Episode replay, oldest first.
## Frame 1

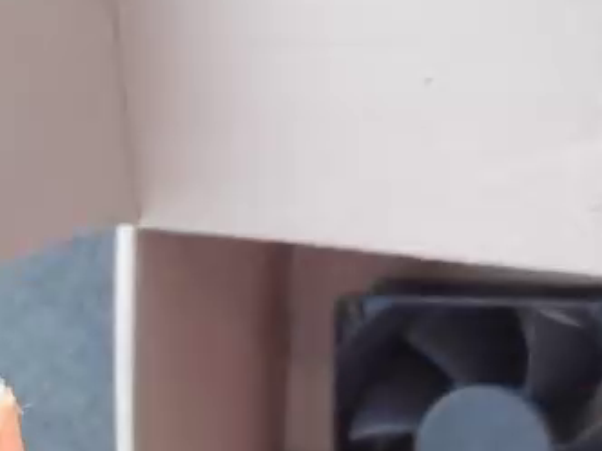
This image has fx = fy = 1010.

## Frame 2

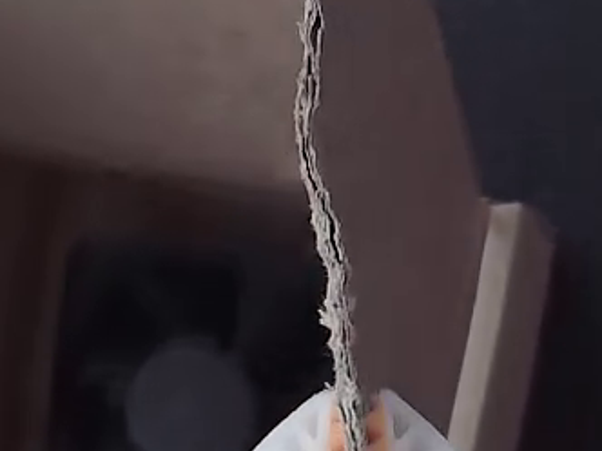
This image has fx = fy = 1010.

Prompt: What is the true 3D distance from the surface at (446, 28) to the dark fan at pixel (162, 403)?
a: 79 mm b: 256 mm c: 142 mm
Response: c

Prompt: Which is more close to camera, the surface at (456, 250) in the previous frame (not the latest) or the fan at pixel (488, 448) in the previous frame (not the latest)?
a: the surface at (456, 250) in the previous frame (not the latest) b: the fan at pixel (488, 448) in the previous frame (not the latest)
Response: a

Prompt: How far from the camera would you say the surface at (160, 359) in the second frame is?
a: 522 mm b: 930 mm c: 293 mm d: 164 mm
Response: c

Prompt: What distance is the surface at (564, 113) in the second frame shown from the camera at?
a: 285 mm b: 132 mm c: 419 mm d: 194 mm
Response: a

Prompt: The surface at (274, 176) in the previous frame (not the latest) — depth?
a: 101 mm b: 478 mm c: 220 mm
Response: c

